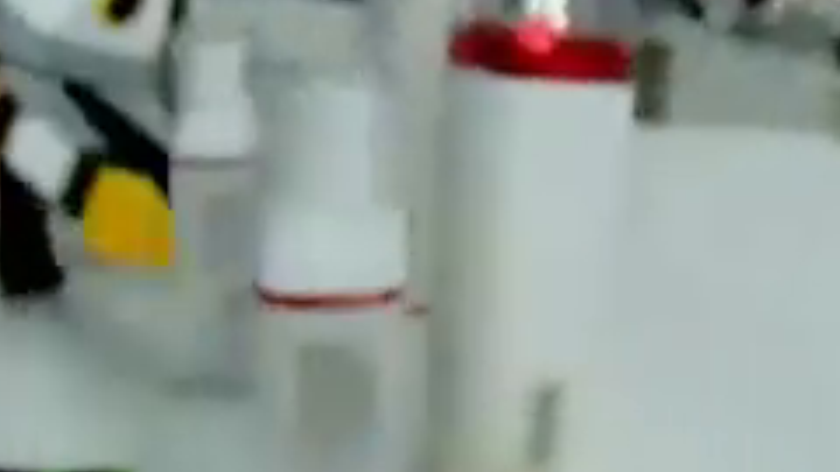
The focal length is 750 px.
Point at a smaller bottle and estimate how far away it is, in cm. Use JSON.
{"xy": [330, 239], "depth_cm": 12.8}
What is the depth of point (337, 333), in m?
0.132
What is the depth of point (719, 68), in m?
2.732
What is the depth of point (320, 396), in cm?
13.6
